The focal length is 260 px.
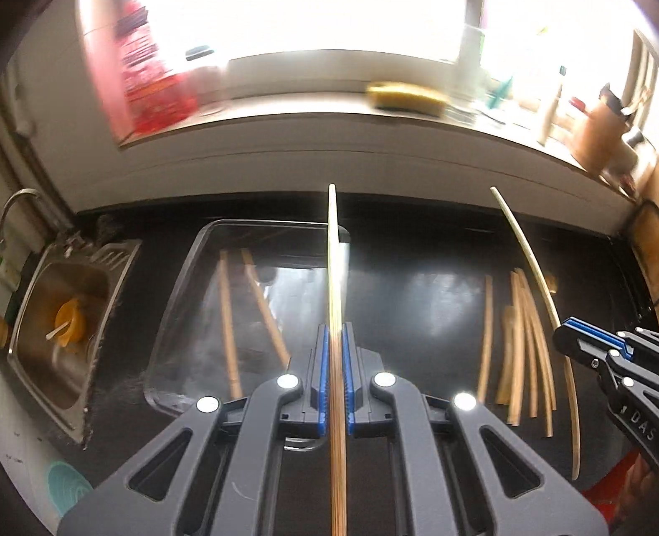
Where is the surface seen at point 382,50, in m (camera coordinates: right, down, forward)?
(0.074, -0.306, 0.259)

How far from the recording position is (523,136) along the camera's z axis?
280 millimetres

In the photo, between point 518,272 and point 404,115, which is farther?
point 518,272

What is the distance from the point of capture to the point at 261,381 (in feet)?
0.881

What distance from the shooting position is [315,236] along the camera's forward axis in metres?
0.349

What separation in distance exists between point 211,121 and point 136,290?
292mm

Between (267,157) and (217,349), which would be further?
(267,157)

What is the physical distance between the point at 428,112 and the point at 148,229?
523 millimetres

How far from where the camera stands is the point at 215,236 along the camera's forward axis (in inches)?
13.90

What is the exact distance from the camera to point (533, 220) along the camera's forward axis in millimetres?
367

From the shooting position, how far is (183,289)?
0.954 ft

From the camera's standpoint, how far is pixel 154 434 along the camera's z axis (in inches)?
8.61

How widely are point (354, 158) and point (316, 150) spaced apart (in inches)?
2.15

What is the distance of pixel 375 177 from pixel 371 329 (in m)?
0.216

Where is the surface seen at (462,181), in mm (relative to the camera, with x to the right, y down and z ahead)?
(206, -134, 343)

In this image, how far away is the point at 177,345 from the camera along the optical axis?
0.895 feet

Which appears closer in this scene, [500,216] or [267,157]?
[267,157]

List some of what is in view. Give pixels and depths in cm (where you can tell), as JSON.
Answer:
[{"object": "white sill wall", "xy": [330, 162], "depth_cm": 34.4}, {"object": "clear tray", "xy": [192, 263]}, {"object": "sink", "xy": [59, 305]}, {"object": "loose chopsticks", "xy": [523, 342], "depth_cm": 27.7}]
